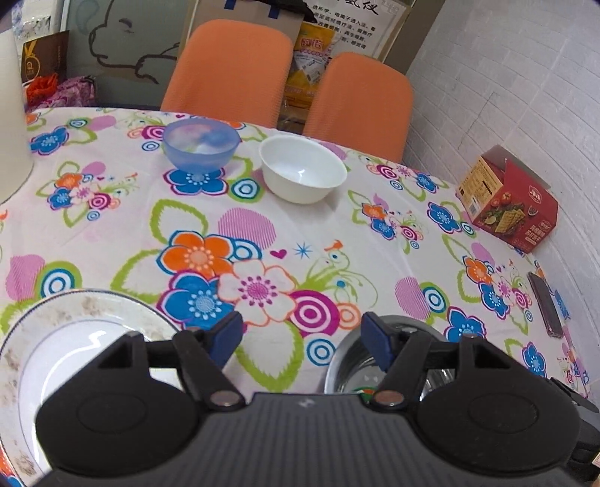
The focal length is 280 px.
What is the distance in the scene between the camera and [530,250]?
1.733 feet

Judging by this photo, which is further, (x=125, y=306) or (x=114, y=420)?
(x=125, y=306)

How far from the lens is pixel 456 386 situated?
59 millimetres

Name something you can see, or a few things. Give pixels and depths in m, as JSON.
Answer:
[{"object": "flower-print cloth", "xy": [262, 232], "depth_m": 0.295}, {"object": "plate", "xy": [75, 318], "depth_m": 0.141}, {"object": "blue translucent bowl", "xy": [200, 144], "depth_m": 0.354}, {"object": "white bowl", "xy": [302, 168], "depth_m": 0.384}, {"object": "dark phone", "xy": [545, 304], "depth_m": 0.414}]

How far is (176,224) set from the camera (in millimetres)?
262

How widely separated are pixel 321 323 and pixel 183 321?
0.399ft

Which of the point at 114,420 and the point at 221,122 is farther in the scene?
the point at 221,122

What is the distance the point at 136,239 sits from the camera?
0.766 feet

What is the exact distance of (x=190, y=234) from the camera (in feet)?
0.86

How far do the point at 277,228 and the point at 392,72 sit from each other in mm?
834

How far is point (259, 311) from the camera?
0.771 feet

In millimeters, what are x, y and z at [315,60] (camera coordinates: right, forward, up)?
(26, 1008, 814)

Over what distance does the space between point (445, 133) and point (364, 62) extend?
0.40 metres

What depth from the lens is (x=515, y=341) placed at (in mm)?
322

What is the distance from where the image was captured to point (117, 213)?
242 millimetres

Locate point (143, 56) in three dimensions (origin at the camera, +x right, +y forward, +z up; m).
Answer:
(-0.824, 0.951, 0.956)

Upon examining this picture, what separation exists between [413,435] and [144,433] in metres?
0.06

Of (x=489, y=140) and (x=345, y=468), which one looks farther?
(x=489, y=140)
